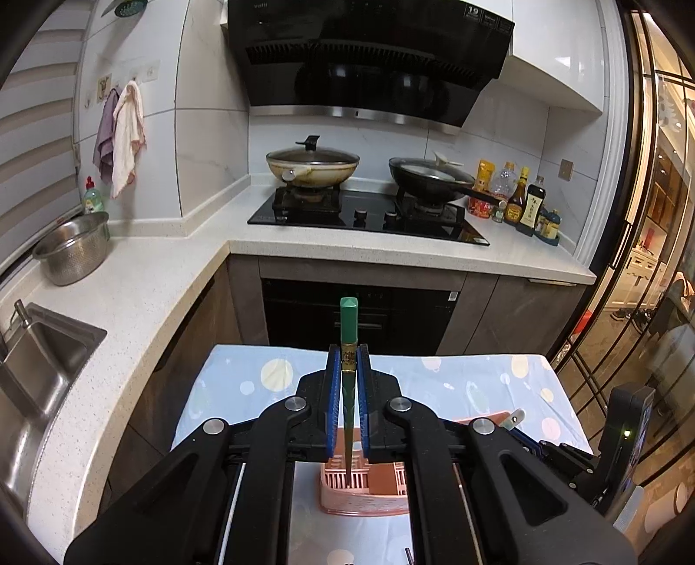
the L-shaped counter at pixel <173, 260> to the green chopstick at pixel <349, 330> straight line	58.0 centimeters.
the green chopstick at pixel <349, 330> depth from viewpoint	12.2 centimeters.
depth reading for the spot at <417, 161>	84.8 centimeters.
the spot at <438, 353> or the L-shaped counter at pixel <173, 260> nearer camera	The L-shaped counter at pixel <173, 260>.
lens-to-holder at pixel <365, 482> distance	25.0 centimeters.
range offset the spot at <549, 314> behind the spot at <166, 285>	37.8 centimeters.
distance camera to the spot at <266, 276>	71.8 centimeters.
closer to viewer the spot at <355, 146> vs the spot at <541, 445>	The spot at <541, 445>.
